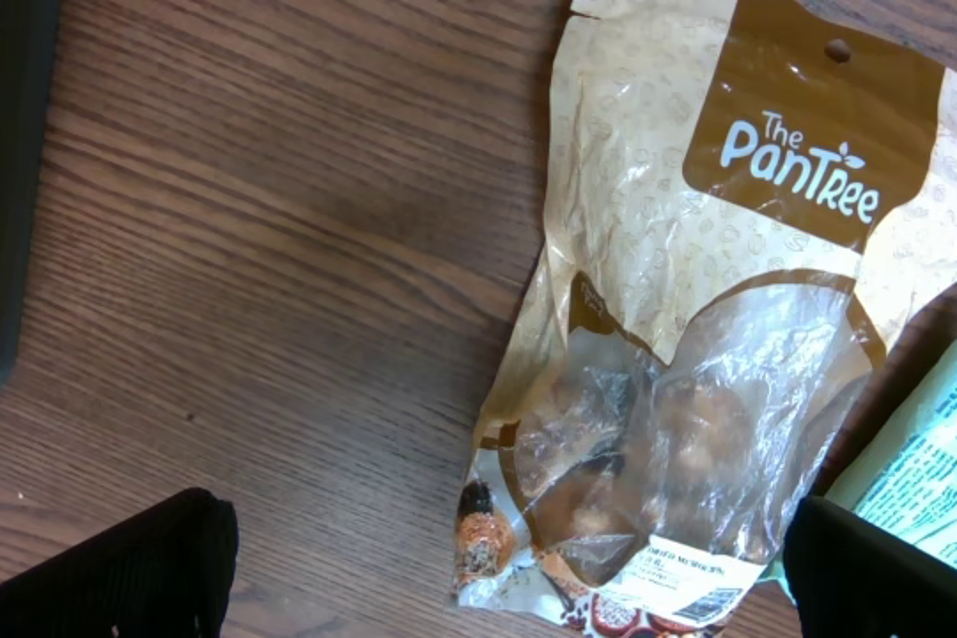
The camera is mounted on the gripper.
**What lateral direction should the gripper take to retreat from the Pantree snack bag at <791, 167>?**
left

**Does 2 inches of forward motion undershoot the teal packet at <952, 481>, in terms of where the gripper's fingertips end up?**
yes

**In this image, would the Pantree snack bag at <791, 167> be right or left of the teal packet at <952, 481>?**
left

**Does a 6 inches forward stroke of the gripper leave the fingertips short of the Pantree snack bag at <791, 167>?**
no

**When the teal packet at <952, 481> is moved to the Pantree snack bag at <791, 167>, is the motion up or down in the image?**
up

